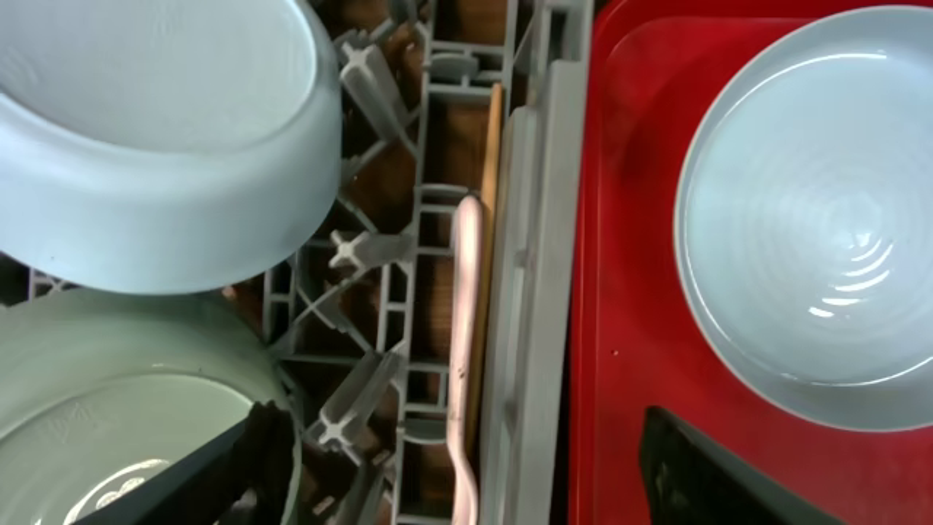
<question>Would the centre of the photo get closer to the bowl seen at (805, 218) if the bowl seen at (805, 218) were nudged slightly rightward?</question>
<answer>No.</answer>
<question>Within the frame, could more equal-width items be lined up side by side to the left of the bowl seen at (805, 218) than to its right?</question>
<answer>Yes.</answer>
